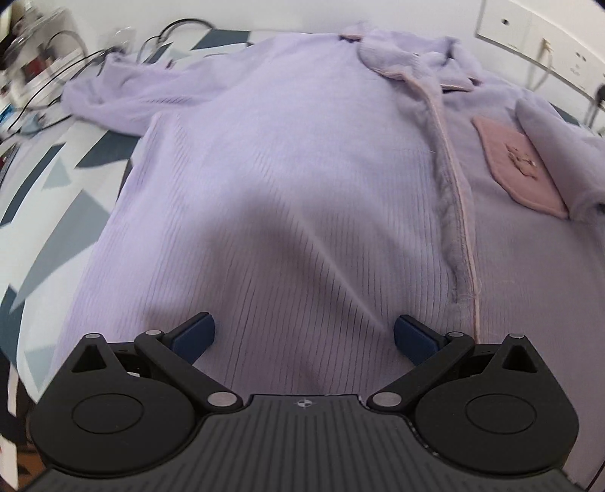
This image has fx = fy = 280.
Input: i need the depth for the pink pocket seen at (514, 166)
[meters]
Output: about 0.199 meters
Input: How far off is the lilac ribbed pajama shirt seen at (287, 158) from whoever took this picture in meters?
Output: about 0.196 meters
Input: How far apart, point to point, are the lilac ribbed pajama shirt seen at (287, 158) and the spot at pixel (414, 284) in meters?
Output: about 0.122 meters
